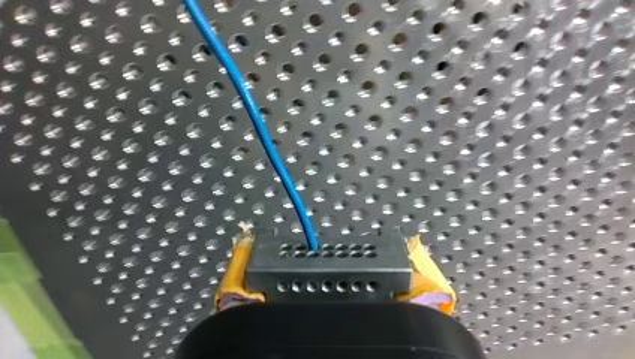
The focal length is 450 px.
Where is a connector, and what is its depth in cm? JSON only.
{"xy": [330, 271], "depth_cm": 11.0}
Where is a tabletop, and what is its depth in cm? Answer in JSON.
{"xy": [487, 112], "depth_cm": 25.2}
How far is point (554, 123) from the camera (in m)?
0.255
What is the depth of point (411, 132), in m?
0.259
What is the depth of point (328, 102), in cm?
25.2
